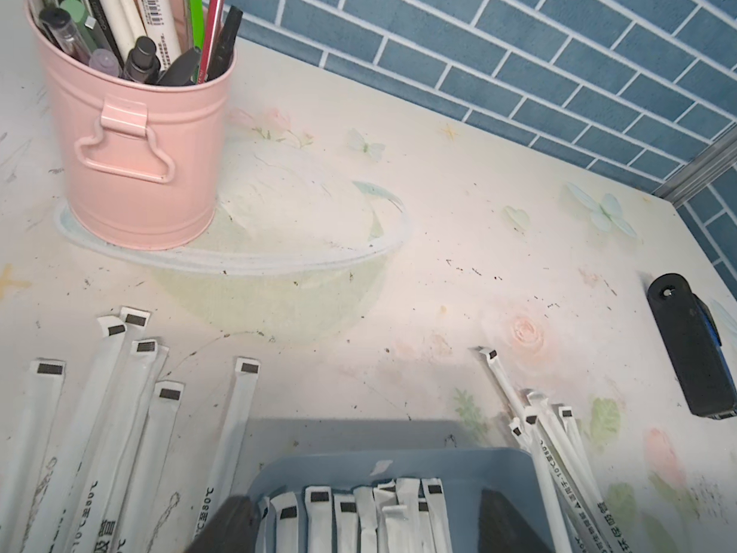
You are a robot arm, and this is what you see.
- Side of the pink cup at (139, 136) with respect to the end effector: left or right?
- Left
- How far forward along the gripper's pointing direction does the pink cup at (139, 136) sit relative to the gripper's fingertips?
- Approx. 5.6 inches
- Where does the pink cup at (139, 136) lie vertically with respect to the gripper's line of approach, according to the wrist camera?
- Up by 2.1 inches
